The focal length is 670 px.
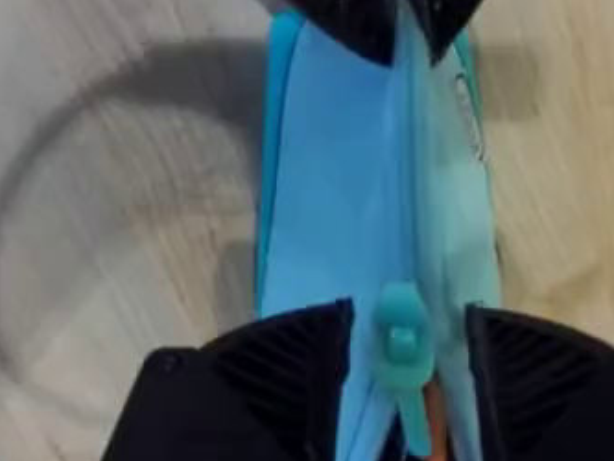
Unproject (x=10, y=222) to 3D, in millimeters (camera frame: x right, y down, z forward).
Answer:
(-112, -3, 278)

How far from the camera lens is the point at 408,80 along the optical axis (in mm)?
188

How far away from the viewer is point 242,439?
125 mm

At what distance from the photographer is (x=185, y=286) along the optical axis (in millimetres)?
290

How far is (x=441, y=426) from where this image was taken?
0.715 feet

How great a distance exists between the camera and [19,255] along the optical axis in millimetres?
281

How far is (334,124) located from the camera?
226 millimetres

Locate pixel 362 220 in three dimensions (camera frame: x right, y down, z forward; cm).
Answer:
(1.9, -0.3, 22.5)

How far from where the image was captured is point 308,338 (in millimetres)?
162

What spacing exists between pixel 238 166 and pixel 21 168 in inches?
3.15

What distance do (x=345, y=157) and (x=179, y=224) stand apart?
88 millimetres

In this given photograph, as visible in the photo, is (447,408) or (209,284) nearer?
(447,408)

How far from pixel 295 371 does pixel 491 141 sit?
0.565ft

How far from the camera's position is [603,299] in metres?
0.31

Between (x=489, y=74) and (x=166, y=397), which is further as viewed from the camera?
(x=489, y=74)

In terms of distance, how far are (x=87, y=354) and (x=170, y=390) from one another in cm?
16.6
